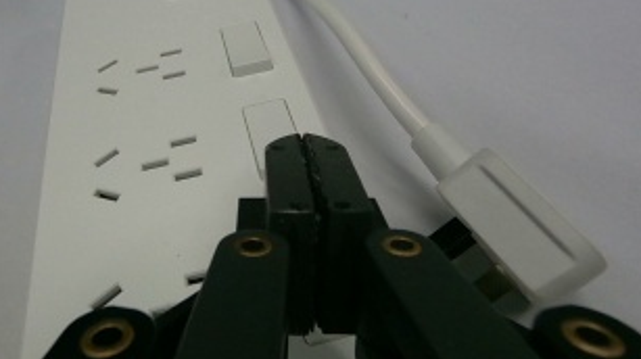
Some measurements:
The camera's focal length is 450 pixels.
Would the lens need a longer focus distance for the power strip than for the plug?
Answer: yes
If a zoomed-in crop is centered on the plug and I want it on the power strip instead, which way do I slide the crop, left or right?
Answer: left
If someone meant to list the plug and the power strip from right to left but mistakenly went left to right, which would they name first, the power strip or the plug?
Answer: the power strip
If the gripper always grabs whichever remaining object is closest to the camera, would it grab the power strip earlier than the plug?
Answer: no
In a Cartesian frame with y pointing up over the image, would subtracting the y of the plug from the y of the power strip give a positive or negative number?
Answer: positive
